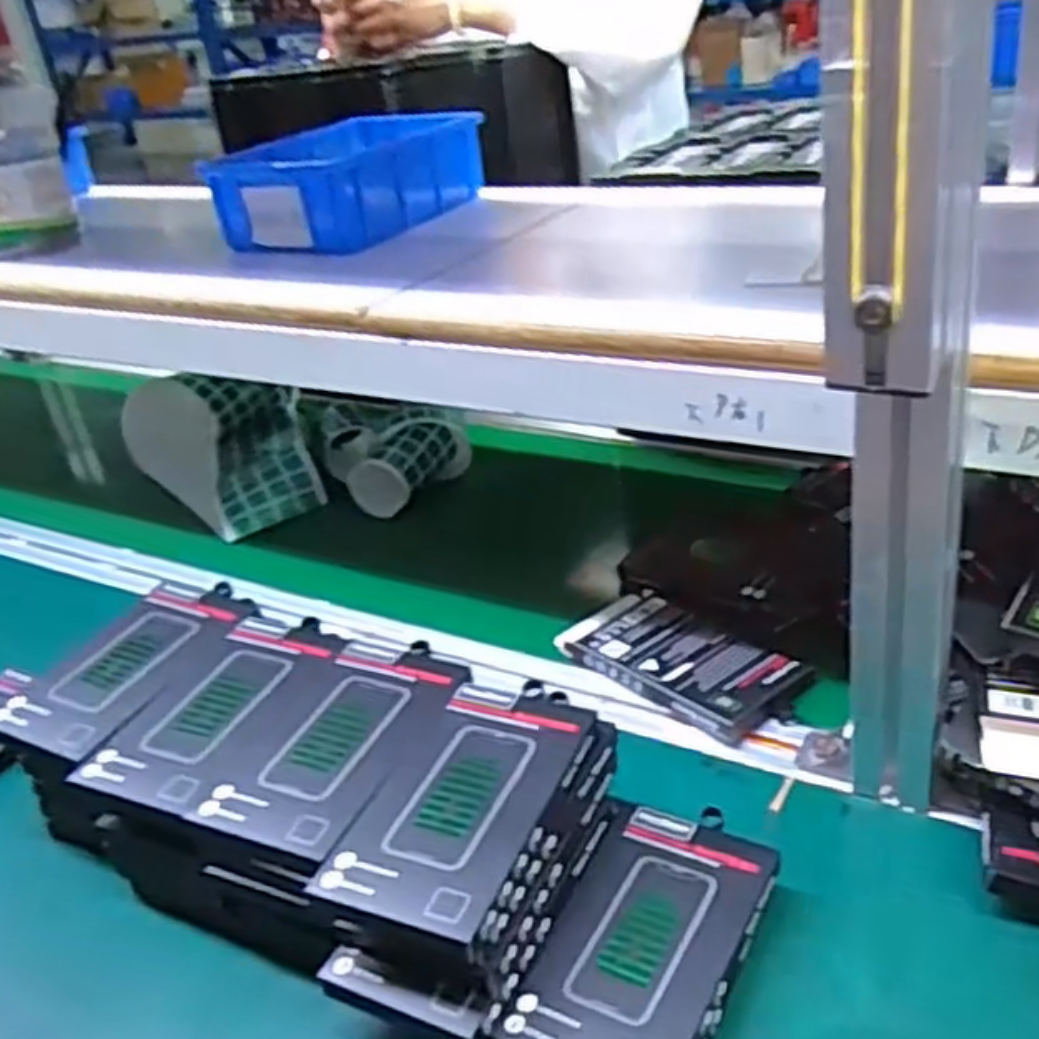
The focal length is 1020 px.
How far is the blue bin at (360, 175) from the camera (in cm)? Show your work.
Edges: (218, 222), (481, 147)
Real size ≈ 21.3 cm
Size in pixels = sqrt((481 - 218)^2 + (222 - 147)^2) = 273 px
Distance from the camera = focal length * real size / size in pixels = 1020 * 21.3 / 273 = 79.6 cm
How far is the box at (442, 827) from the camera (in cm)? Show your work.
Edges: (551, 697), (378, 940)
Real size ≈ 13.6 cm
Size in pixels = sqrt((551 - 378)^2 + (940 - 697)^2) = 298 px
Distance from the camera = focal length * real size / size in pixels = 1020 * 13.6 / 298 = 46.6 cm
